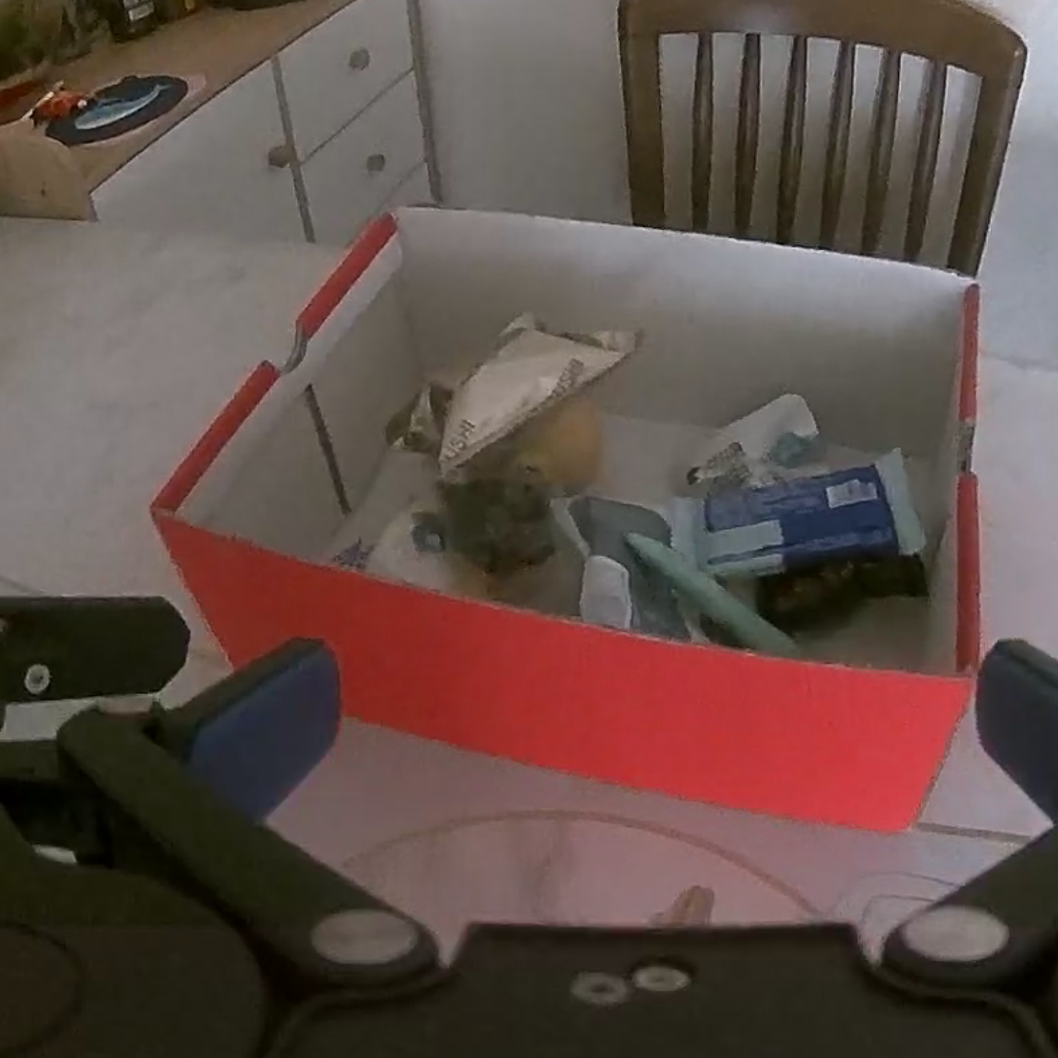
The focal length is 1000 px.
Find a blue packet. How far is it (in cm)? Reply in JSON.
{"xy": [756, 530], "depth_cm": 36.8}
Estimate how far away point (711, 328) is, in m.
0.437
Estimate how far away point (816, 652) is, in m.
0.375
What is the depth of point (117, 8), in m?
0.895
